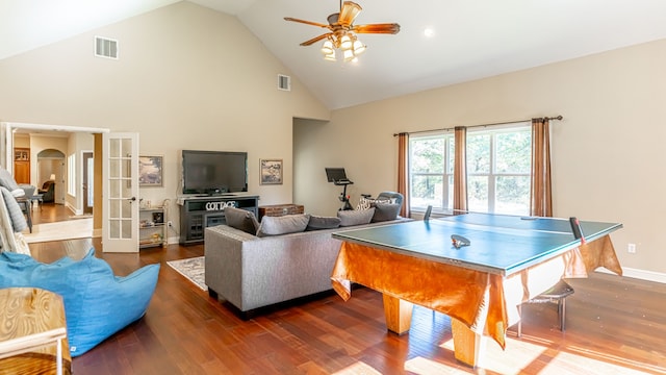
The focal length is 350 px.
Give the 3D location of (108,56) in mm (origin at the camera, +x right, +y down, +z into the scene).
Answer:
(-4005, -2332, 6258)

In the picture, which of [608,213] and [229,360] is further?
[608,213]

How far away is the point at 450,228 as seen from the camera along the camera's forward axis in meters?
3.18

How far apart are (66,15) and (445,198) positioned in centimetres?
676

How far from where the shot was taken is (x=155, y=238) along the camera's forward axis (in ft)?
21.7

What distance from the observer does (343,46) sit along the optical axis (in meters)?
3.93

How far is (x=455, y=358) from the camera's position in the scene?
2.52 meters

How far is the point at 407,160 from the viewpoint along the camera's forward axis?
23.8 ft

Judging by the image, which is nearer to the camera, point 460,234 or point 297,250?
point 460,234

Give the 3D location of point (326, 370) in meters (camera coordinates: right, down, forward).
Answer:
(-0.05, 1.25, 2.40)

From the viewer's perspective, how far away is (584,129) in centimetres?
499

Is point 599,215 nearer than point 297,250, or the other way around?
point 297,250

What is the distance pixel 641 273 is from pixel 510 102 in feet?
9.79

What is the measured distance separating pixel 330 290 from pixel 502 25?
437cm

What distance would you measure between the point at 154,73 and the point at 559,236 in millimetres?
7014

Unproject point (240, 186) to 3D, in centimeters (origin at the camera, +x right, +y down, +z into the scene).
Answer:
(-200, -1, 760)

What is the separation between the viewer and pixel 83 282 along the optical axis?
8.69 feet

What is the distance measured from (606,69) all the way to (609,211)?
1945 millimetres

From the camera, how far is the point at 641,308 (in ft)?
11.6

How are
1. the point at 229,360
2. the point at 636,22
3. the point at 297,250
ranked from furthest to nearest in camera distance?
the point at 636,22, the point at 297,250, the point at 229,360

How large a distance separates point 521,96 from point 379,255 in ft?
14.8

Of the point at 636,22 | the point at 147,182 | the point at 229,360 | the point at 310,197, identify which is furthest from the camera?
the point at 310,197

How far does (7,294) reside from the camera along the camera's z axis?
120cm
